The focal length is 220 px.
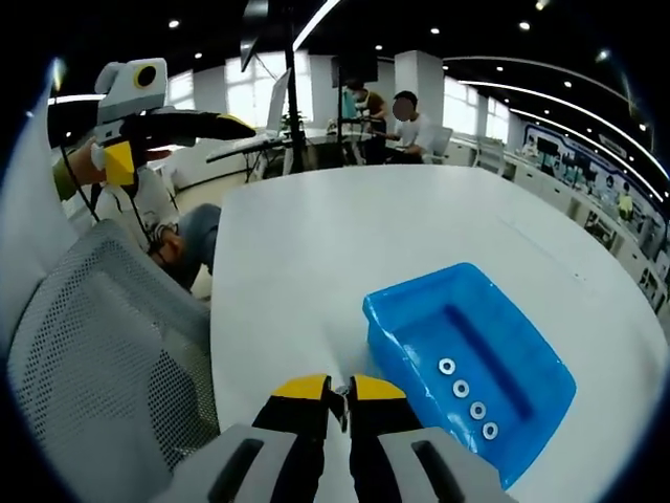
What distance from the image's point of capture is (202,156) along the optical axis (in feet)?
10.821

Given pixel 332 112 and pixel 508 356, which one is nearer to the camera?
pixel 508 356

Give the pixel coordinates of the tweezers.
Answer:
(339, 396)

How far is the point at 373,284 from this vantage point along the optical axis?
0.810 feet

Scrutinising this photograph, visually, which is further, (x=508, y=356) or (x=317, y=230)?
(x=317, y=230)

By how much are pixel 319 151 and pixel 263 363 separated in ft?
8.996

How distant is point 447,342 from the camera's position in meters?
0.180

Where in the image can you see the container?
(525, 346)

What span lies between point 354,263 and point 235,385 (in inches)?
7.61

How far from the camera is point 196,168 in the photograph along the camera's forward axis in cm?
338.0

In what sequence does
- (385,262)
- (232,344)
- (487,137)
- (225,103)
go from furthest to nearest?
(225,103) > (487,137) > (385,262) > (232,344)

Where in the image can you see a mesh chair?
(106,346)

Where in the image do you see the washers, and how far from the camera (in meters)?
(461, 389), 0.141 meters

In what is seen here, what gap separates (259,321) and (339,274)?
4.24 inches

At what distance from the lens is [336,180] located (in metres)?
0.550

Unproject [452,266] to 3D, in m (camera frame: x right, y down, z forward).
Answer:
(0.106, -0.001, 0.187)

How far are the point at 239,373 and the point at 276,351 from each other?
0.132 ft

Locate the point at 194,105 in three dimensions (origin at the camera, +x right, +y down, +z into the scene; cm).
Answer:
(-263.0, -297.6, 255.8)

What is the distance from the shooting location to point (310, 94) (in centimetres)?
325.5

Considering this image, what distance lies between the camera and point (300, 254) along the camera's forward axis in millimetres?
293

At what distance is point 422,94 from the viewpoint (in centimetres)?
262.0
